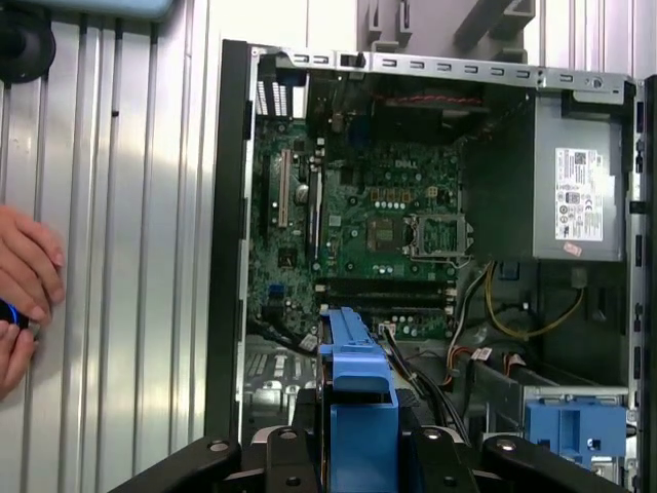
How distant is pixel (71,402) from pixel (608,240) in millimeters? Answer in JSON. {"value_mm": 568}
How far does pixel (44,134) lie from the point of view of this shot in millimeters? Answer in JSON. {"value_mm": 465}
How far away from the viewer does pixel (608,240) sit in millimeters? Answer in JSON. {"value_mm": 341}
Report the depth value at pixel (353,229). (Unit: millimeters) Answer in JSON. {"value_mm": 469}
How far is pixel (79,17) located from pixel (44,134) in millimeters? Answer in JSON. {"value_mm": 142}
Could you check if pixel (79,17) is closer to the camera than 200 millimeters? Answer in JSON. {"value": false}
